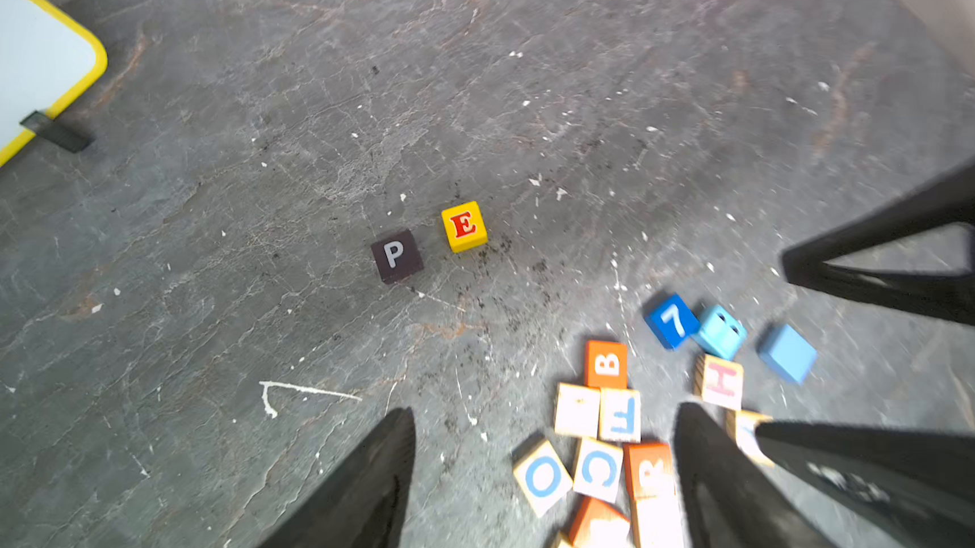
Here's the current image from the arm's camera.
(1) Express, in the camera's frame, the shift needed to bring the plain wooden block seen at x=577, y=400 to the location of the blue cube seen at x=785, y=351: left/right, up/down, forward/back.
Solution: 16.6 centimetres to the right / 2.3 centimetres up / 2.9 centimetres forward.
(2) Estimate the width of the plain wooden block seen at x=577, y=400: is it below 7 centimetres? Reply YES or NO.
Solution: YES.
